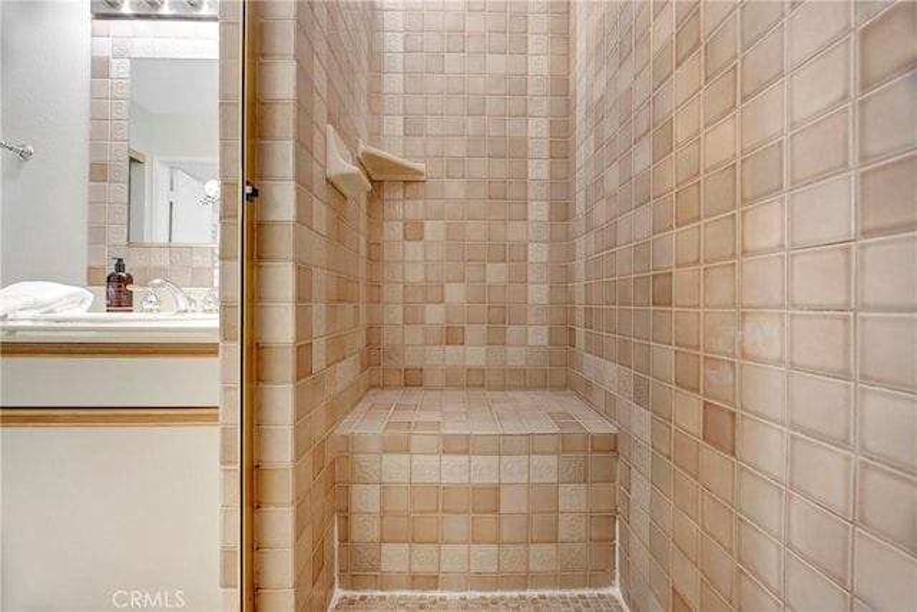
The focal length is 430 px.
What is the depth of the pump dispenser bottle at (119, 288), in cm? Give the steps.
Edge pixels: (119, 257), (119, 312)
Actual size ≈ 15.5 cm
Size in the image = 312 − 257 = 55 px
Distance = focal length × actual size / size in the image = 430 × 15.5 / 55 = 121.2 cm
